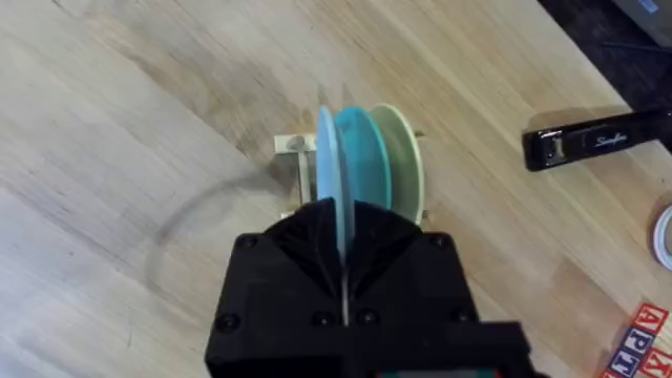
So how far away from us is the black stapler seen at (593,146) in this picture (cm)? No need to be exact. 35 centimeters.
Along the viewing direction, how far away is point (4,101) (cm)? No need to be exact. 29 centimeters.
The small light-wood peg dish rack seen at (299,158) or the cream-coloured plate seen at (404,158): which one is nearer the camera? The cream-coloured plate.
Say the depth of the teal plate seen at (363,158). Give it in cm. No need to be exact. 27 centimeters.
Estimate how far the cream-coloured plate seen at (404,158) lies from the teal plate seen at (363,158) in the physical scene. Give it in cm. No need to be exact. 3 centimeters.
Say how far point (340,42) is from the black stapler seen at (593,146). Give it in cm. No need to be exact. 25 centimeters.
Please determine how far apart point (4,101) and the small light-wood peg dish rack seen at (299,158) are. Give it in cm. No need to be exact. 23 centimeters.
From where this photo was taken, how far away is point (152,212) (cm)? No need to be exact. 32 centimeters.
